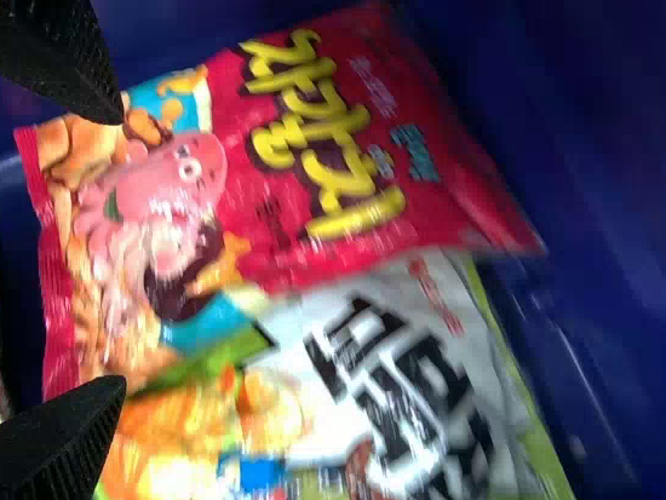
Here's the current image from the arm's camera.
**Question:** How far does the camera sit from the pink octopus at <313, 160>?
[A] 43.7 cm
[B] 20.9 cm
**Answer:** B

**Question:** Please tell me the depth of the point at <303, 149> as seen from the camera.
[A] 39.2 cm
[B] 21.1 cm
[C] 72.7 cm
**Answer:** B

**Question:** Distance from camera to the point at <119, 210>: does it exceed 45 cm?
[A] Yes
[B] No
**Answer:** B

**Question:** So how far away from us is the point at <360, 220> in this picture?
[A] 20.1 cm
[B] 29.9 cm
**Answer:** A

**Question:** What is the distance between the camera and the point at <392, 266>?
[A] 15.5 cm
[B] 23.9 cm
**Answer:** B

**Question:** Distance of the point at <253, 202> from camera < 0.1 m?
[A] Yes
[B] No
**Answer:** B

